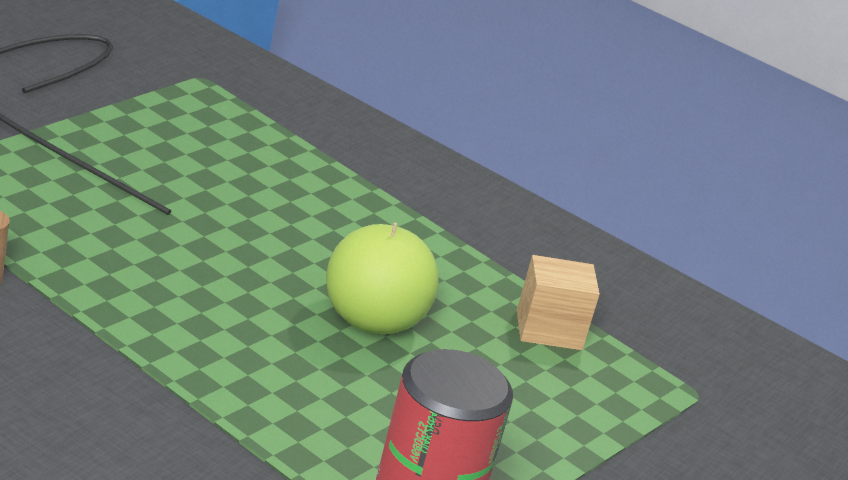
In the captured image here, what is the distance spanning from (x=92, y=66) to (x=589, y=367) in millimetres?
499

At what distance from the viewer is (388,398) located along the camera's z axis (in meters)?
1.342

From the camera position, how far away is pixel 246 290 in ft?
4.639

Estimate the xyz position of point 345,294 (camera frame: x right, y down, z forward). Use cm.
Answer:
(-5.3, 3.7, 136.7)

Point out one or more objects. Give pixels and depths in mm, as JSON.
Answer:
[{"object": "block", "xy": [557, 302], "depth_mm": 1416}]

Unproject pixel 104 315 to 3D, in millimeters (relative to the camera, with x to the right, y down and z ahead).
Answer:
(-216, 51, 1354)

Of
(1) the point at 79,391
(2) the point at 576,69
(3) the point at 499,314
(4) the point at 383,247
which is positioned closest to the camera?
(1) the point at 79,391

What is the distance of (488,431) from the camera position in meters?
1.152

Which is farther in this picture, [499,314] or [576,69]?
[576,69]

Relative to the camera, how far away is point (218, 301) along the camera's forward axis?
54.94 inches

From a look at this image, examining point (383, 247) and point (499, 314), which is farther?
point (499, 314)

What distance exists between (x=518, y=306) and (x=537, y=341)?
0.038 metres

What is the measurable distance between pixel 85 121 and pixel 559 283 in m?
0.408

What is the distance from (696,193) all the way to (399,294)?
204.2 cm

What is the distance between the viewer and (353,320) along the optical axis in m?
1.377

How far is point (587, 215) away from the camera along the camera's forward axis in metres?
3.207

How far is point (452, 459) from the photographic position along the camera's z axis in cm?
115.4

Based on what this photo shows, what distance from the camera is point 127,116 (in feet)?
5.195
